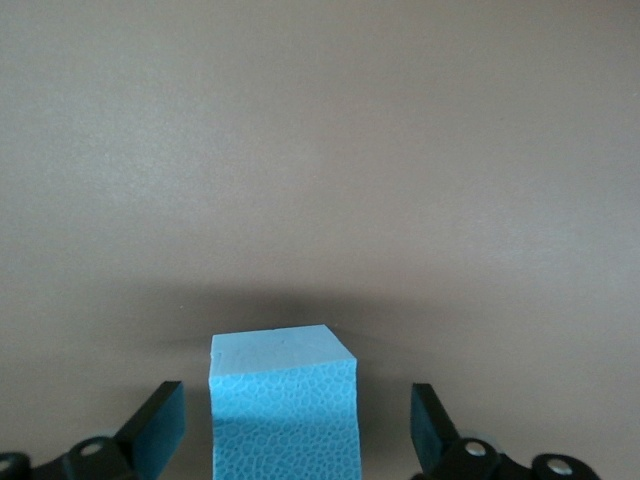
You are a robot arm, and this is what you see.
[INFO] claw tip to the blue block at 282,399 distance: 0.026 m
